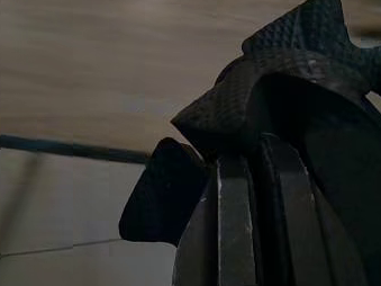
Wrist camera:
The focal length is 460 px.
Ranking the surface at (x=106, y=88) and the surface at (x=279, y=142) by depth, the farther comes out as the surface at (x=106, y=88).
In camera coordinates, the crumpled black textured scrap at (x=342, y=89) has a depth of 11.6 cm.
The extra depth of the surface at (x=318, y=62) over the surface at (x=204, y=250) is 4.5 cm.
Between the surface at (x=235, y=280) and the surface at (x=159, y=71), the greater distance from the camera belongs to the surface at (x=159, y=71).
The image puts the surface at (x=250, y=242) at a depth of 7.7 cm.
